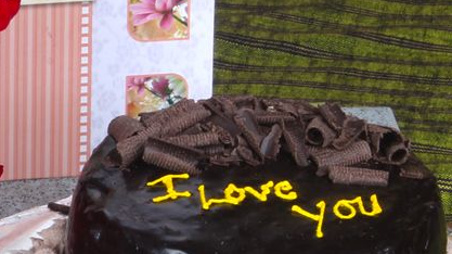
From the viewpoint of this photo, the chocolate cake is 87.2 cm away.
